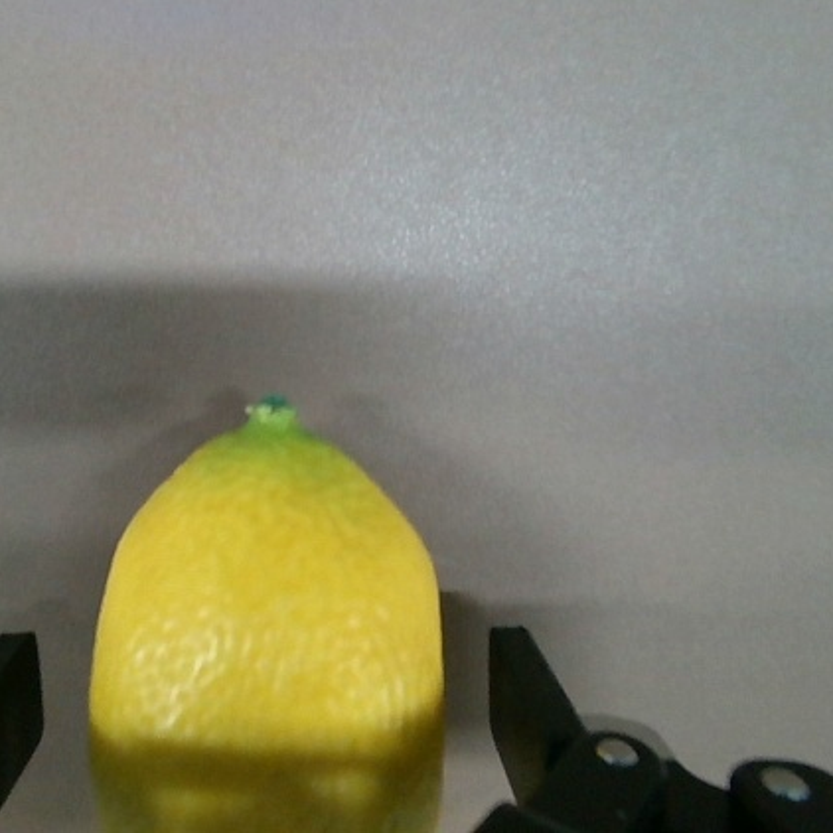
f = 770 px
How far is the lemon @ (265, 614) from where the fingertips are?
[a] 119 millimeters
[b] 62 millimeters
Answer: [b]
